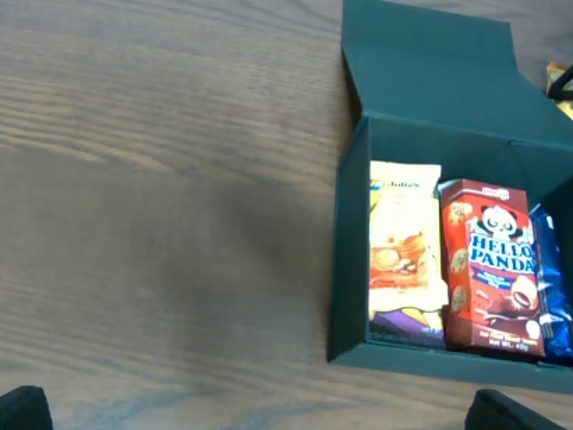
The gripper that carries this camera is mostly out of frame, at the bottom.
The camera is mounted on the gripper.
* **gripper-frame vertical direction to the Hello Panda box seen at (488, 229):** down
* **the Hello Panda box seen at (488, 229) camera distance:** 0.358 m
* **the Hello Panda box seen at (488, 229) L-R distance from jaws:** 0.186 m to the right
